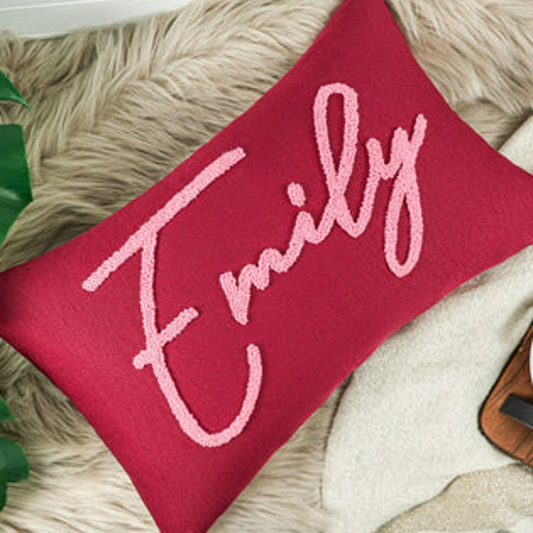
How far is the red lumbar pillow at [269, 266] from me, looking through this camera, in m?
0.997 m.

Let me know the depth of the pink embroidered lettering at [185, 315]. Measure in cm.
Close to 99.2 cm.

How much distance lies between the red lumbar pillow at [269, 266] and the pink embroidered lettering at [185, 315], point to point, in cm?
About 9.2 cm apart.

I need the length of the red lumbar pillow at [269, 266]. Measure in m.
Maybe 0.452 m.

